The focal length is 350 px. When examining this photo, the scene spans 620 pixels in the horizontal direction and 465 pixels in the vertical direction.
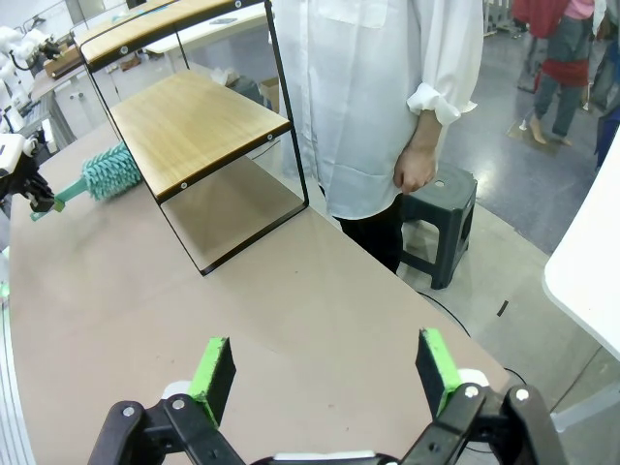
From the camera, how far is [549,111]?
6.332ft

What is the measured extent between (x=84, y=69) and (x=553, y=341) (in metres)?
2.78

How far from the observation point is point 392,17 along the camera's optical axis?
0.46m

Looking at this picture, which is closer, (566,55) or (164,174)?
(164,174)

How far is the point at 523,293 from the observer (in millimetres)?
1248

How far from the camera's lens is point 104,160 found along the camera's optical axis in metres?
0.61

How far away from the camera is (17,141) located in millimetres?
401

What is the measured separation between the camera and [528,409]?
77 millimetres

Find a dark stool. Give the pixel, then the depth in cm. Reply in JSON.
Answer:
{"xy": [448, 208], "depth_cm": 110.2}

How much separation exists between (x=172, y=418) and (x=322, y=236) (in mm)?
453

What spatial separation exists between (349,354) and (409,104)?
0.42 metres

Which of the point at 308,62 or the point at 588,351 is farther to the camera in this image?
the point at 588,351

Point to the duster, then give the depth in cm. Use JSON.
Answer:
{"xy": [111, 174], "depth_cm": 62.1}

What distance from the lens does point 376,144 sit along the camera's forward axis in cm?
62.4

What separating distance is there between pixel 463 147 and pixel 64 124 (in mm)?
2785

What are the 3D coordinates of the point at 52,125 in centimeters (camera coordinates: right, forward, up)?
(-162.1, 168.9, 72.7)

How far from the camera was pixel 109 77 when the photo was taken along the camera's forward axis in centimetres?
372.8

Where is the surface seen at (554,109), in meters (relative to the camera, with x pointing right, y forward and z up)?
(1.714, 1.909, 0.921)

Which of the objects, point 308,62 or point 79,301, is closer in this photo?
point 79,301
